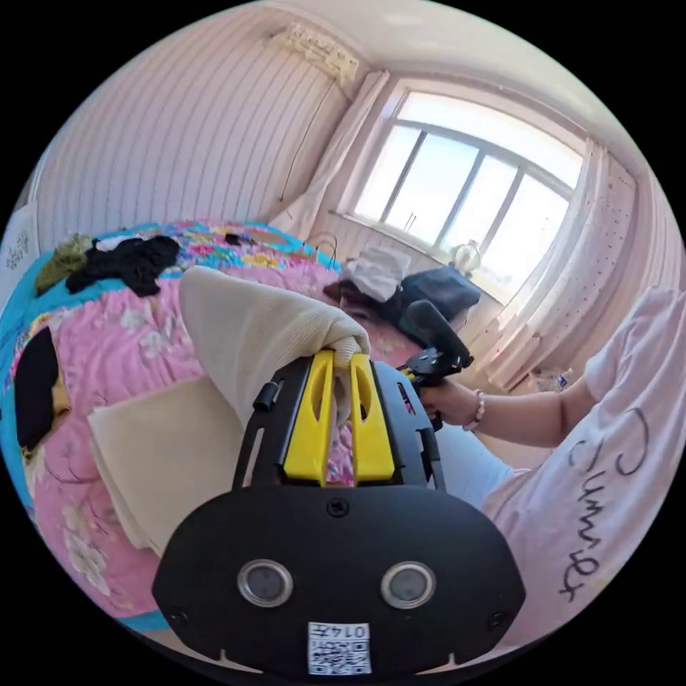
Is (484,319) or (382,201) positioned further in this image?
(382,201)

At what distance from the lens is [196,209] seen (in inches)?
40.20

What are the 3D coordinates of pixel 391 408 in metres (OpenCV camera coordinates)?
(0.020, 0.025, 0.084)

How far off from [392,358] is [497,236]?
138.7 centimetres

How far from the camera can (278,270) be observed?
2.712 feet

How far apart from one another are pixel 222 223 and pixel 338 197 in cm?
103.0

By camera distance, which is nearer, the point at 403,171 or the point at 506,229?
the point at 506,229

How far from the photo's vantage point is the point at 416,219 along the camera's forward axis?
1408mm

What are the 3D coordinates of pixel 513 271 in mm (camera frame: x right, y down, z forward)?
(1229, -570, 1100)

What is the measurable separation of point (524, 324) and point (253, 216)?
7.403 feet

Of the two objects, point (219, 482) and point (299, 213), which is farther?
point (299, 213)

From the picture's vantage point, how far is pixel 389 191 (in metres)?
1.422

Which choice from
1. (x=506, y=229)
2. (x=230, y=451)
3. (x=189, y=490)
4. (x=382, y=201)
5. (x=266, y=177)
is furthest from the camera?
(x=382, y=201)

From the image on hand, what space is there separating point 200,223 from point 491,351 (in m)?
2.271

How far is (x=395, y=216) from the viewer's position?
149.6 centimetres

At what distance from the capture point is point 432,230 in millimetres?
1376

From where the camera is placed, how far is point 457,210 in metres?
1.195

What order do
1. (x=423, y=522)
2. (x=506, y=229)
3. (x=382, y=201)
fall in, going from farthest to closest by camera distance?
(x=382, y=201) → (x=506, y=229) → (x=423, y=522)

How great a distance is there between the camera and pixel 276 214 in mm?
1560

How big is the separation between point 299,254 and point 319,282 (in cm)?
37.9

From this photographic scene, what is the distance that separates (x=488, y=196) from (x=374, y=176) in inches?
39.40

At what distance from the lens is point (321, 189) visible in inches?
56.58

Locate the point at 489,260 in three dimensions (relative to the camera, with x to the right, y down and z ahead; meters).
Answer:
(1.074, -0.667, 1.190)
